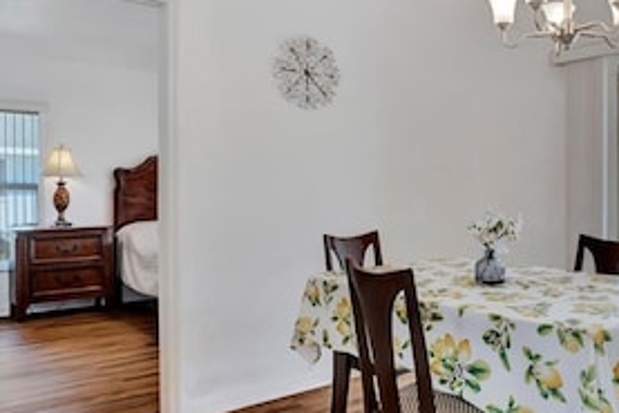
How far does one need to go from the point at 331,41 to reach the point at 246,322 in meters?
1.69

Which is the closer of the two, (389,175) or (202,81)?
(202,81)

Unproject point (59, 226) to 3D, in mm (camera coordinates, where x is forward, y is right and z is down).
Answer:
(6605, -2122, 170)

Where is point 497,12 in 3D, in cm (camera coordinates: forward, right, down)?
(255, 75, -78)

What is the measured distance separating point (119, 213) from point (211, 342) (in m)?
3.60

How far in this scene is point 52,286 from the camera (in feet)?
21.3

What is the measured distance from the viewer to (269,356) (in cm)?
389

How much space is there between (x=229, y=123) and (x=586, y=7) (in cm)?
254

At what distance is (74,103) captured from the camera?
693 centimetres

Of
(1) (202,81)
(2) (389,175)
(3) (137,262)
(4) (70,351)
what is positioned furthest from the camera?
(3) (137,262)

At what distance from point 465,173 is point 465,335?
254 centimetres

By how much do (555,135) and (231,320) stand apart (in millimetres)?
2543

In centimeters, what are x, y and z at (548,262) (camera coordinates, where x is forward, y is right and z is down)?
(456, 172, 41)

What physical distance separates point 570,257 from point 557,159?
0.73 metres

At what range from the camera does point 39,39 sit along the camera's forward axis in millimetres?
6632

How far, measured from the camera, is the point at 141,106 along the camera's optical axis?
718 cm

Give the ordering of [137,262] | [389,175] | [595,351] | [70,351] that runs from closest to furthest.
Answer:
[595,351] < [389,175] < [70,351] < [137,262]

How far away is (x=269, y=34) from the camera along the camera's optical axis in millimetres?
3810

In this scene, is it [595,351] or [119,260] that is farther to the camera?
[119,260]

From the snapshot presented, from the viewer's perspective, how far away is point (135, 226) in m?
6.66

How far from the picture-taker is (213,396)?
3697 millimetres

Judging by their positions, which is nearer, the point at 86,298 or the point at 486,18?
the point at 486,18

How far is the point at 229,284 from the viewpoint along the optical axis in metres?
3.75
